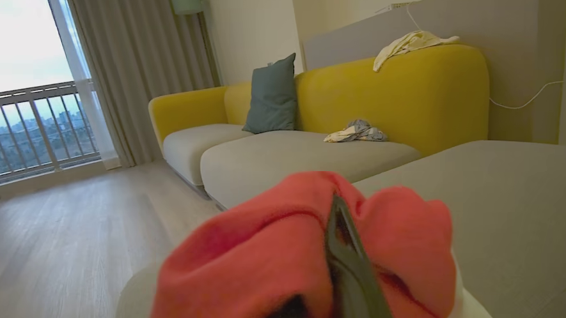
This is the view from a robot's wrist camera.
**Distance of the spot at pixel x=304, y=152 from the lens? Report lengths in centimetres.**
Approximately 119.0 cm.

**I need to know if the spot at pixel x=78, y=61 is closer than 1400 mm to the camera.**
nope

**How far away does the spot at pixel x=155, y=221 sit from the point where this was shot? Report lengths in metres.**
Somewhere near 1.822 m.

